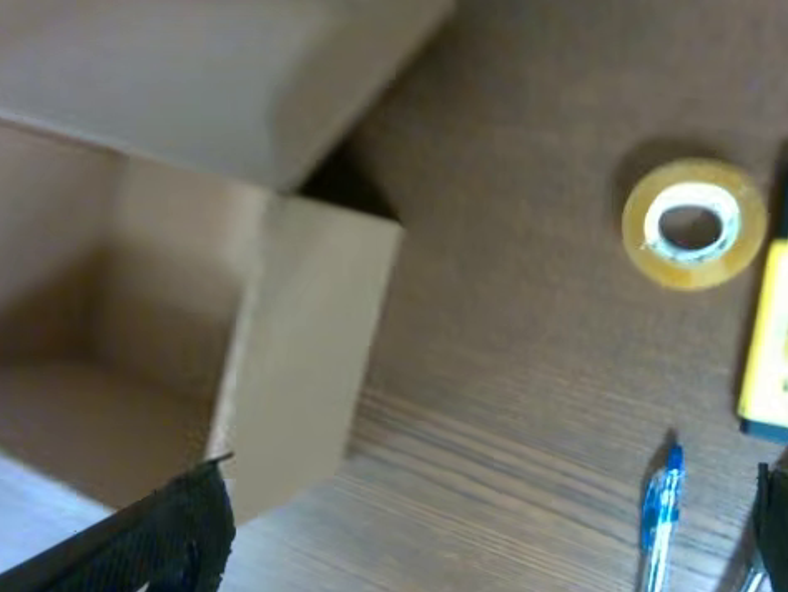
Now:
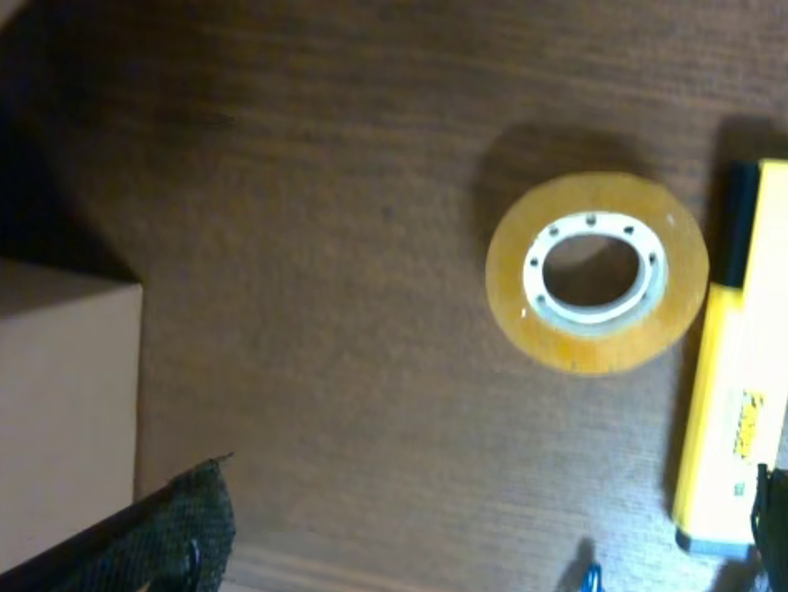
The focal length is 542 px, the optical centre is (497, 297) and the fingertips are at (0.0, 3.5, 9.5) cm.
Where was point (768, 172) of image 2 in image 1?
out of view
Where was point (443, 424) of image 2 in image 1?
[579, 332]
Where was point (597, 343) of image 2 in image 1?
[691, 271]
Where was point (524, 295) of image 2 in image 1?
[645, 235]
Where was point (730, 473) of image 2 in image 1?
[780, 372]
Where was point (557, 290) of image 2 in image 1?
[667, 238]
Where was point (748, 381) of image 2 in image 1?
out of view
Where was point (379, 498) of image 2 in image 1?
[530, 383]
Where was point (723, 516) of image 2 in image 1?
[775, 405]
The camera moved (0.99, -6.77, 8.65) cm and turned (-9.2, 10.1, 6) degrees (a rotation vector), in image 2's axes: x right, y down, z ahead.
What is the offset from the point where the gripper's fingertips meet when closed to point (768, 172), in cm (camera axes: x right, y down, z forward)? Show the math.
In image 1: out of view, so can't triangulate
Depth by eye ≈ 13.6 cm
Right of the camera = (x − centre x) × depth ÷ focal length = (768 − 497) × 13.6 ÷ 542 = 6.8 cm
Down from the camera = (y − centre y) × depth ÷ focal length = (172 − 297) × 13.6 ÷ 542 = -3.1 cm
From the fingertips = (right, down, depth) − fingertips = (6.8, -3.1, 13.6) − (0.0, 3.5, 9.5) = (6.8, -6.6, 4.1) cm
Between the fingers? no
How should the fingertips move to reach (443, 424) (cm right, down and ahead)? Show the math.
In image 1: (579, 332)
Lens distortion: small
With the camera's turn undone = (579, 332) rotated by (9.2, -10.1, -6) degrees = (482, 241)
Shift in y = 241 − 424 = -183 px
Pixels from centre = 241 − 297 = -56 px
Depth = (focal length × move down − pixels from centre × move ahead) ÷ shift = (542 × (-6.77) − (-56) × 8.65) ÷ (-183) = (-3669.34 − (-484.4)) ÷ (-183) = -3184.94 ÷ (-183) = 17.4 cm
Right of the camera = (x − centre x) × depth ÷ focal length = (443 − 497) × 17.4 ÷ 542 = -1.7 cm
Down from the camera = (y − centre y) × depth ÷ focal length = (424 − 297) × 17.4 ÷ 542 = 4.1 cm
From the fingertips = (right, down, depth) − fingertips = (-1.7, 4.1, 17.4) − (0.0, 3.5, 9.5) = (-1.7, 0.6, 7.9) cm
Between the fingers? no
